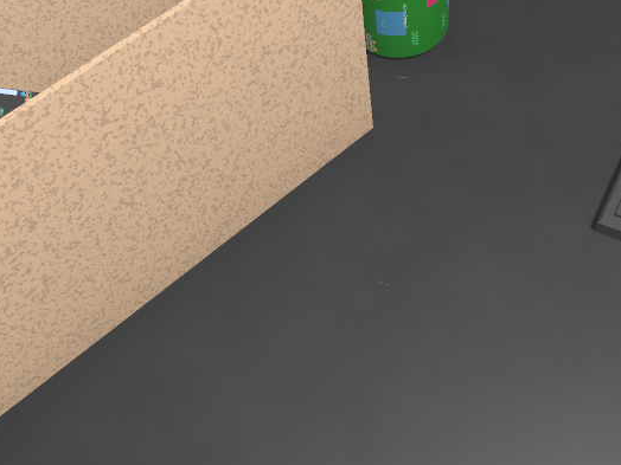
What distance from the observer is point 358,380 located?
511mm

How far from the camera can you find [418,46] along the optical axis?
65.6 cm

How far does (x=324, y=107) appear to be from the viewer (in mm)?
564

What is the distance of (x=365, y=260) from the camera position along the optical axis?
1.842 feet

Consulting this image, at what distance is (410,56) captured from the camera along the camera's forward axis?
663 mm

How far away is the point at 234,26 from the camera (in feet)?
1.469

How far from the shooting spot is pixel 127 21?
2.312 feet

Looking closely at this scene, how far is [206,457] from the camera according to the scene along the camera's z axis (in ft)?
1.627

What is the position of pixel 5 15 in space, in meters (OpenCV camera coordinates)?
(-0.263, -0.187, 0.617)

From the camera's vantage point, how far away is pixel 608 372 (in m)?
0.492

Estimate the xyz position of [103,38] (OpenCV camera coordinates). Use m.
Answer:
(-0.201, -0.189, 0.698)

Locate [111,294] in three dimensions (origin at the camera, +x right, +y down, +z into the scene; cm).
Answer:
(-14.5, 4.5, 53.1)

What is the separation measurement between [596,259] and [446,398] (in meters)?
0.155
